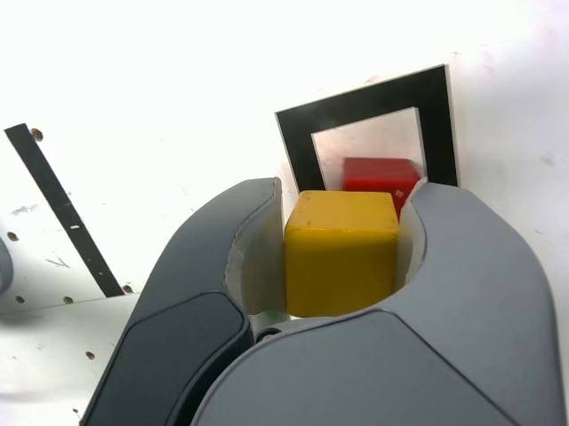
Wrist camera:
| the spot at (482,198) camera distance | 21cm. |
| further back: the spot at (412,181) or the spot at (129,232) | The spot at (129,232). |
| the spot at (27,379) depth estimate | 37cm. |
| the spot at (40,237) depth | 28cm. |
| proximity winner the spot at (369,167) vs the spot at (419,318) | The spot at (419,318). |
